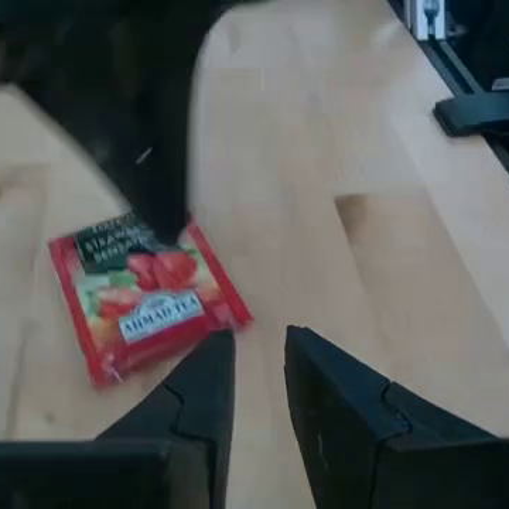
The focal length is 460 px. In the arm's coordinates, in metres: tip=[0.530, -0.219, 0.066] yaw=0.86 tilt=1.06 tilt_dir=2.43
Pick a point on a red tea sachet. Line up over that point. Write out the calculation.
Red tea sachet: pixel (146, 296)
Going straight down, the gripper lands at: (245, 435)
Gap right in the picture: about -0.038 m
Gap up in the picture: about 0.057 m
Picture right, in the arm's axes = (cos(yaw), sin(yaw)) = (cos(0.86), sin(0.86)) = (0.652, 0.758)
Picture up, in the arm's axes = (-sin(yaw), cos(yaw)) = (-0.758, 0.652)
Move = gap right * picture right + gap up * picture up = -0.038 * (0.652, 0.758) + 0.057 * (-0.758, 0.652) = (-0.068, 0.008) m
Target = tip + move = (0.530, -0.219) + (-0.068, 0.008) = (0.462, -0.211) m
Length of the move = sqrt((-0.068)^2 + 0.008^2) = 0.068 m
Lined up already (within 0.02 m)? 0.068 >= 0.02, so no
